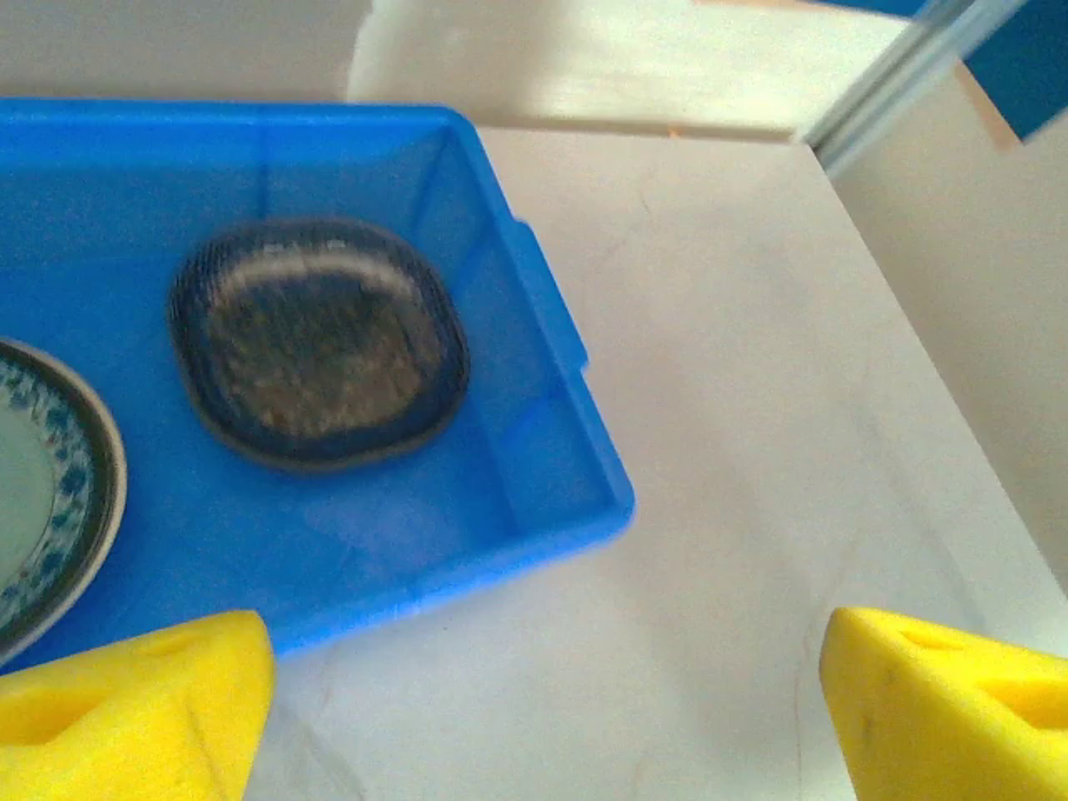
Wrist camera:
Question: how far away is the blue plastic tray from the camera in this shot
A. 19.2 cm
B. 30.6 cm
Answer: B

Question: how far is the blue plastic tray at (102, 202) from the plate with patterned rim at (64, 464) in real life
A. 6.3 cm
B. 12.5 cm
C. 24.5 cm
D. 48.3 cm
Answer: B

